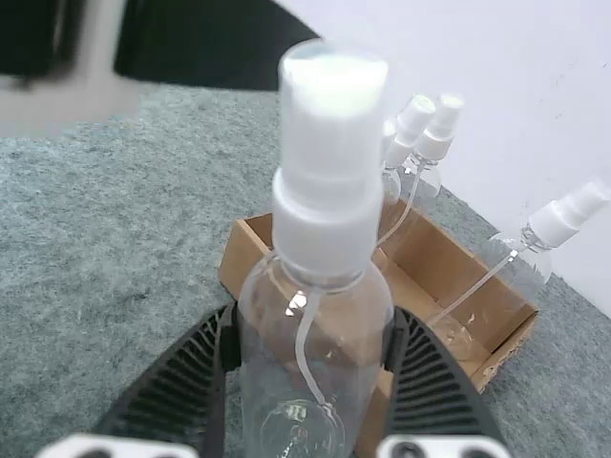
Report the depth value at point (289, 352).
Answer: 4.3 in.
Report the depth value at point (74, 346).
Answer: 8.7 in.
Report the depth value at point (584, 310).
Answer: 16.1 in.
